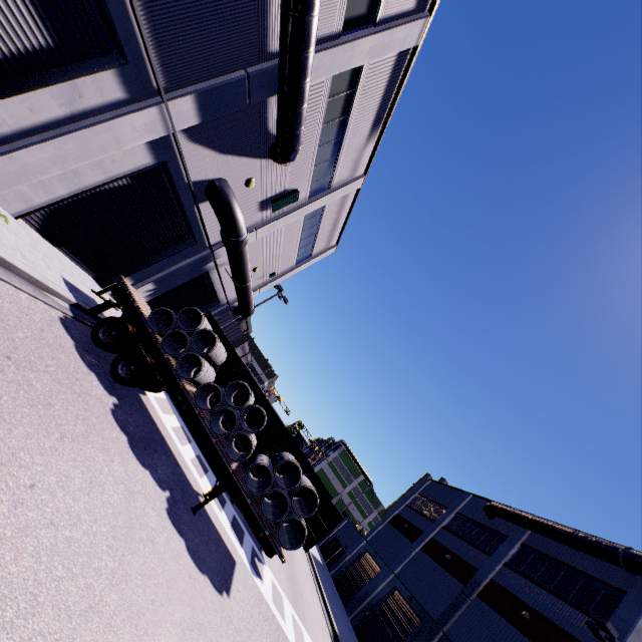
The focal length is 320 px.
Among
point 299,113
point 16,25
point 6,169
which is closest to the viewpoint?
point 16,25

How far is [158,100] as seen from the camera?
27.7 feet

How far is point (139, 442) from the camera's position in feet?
28.1

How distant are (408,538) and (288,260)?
92.8 ft

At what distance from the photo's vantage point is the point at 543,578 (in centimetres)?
1908

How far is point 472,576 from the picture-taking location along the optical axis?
72.7ft

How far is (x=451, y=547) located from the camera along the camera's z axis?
85.1ft

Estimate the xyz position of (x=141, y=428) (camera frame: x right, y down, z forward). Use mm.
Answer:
(-5195, 3128, 9312)

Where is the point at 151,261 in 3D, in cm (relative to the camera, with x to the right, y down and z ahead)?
(-753, -266, 1430)

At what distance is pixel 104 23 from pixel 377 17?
8176 millimetres

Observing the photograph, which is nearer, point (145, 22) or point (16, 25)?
point (16, 25)

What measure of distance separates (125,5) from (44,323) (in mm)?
7063

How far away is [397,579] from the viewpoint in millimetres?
26594

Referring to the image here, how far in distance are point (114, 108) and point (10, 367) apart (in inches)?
264

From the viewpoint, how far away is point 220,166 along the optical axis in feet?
38.8

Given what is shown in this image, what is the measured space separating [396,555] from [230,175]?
33.8 meters

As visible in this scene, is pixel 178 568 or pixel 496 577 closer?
pixel 178 568

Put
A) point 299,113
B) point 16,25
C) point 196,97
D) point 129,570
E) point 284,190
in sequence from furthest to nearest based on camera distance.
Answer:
point 284,190 > point 299,113 > point 196,97 > point 16,25 > point 129,570

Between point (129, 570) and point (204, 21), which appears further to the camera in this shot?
point (204, 21)

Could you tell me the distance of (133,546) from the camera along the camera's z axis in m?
5.67

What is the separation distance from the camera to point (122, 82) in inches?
305

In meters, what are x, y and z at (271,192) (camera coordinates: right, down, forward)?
(-2.34, -6.06, 15.10)

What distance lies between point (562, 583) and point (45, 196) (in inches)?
1162
